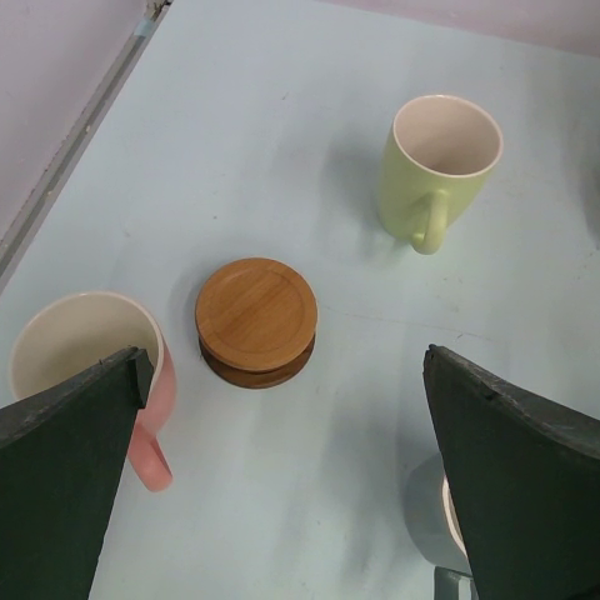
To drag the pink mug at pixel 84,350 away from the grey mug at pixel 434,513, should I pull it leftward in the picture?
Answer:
yes
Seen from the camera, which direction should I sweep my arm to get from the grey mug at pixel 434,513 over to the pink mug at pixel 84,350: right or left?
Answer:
left
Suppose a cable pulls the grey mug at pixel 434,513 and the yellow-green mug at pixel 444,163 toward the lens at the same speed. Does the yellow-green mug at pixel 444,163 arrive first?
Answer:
no
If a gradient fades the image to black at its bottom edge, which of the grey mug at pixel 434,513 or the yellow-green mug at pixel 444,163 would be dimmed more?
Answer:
the grey mug
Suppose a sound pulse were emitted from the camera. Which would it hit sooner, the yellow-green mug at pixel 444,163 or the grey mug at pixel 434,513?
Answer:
the grey mug
